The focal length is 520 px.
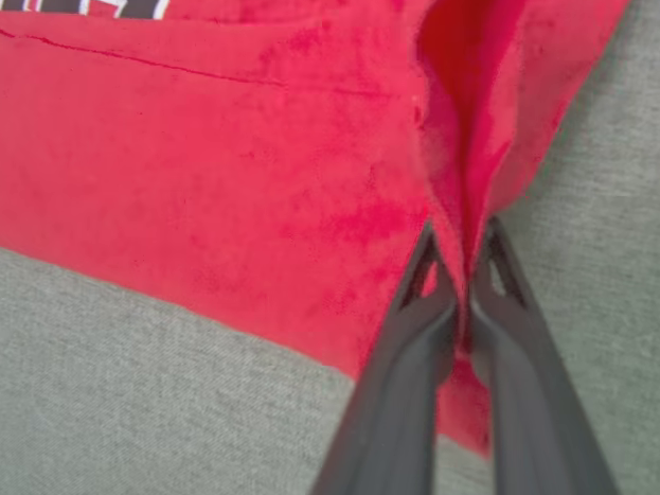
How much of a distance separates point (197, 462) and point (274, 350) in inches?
1.88

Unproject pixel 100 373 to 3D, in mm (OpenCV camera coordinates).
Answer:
(-74, 41, 196)

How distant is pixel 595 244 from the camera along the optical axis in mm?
116

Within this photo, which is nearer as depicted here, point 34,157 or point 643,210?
point 643,210

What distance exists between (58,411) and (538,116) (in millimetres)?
189

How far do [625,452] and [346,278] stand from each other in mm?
82

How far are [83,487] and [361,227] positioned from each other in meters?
0.144

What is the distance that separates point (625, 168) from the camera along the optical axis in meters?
0.112

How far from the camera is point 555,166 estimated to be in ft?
0.393

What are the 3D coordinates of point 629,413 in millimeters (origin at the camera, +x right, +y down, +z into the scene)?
(71, 41, 115)

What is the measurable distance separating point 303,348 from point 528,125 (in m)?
0.087

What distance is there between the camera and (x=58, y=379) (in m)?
0.206

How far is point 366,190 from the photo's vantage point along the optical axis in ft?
0.460

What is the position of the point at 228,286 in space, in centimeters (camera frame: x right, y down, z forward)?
(-2.9, 1.1, 16.5)

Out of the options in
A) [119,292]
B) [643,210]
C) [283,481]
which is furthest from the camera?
[119,292]

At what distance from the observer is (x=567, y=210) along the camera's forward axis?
0.119 m

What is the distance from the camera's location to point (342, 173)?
14.4cm

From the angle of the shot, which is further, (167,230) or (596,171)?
(167,230)

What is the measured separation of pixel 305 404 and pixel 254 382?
0.69 inches

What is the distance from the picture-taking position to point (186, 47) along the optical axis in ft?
0.545

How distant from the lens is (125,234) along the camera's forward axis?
0.182m

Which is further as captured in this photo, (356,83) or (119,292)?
(119,292)

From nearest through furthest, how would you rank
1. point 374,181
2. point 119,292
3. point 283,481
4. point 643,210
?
point 643,210, point 374,181, point 283,481, point 119,292
